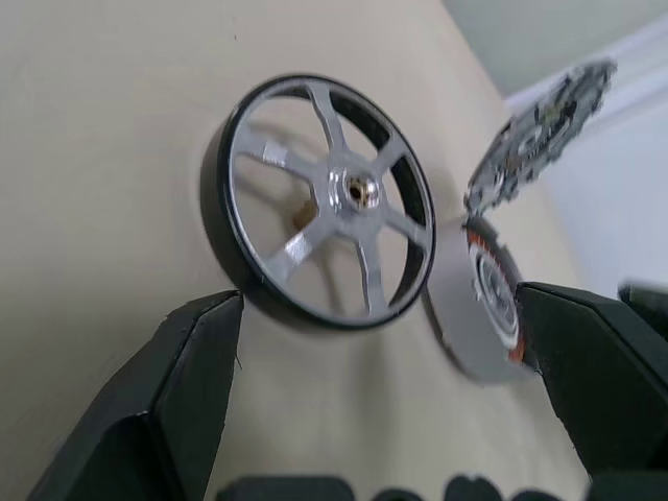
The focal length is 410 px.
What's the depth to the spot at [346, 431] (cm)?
13.6 cm from the camera.

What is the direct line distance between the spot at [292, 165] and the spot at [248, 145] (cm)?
1.5 cm or so.

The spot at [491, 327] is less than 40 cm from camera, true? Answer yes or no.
yes

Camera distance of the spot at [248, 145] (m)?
I'd say 0.125 m.

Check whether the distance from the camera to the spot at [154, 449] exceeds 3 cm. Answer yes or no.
yes

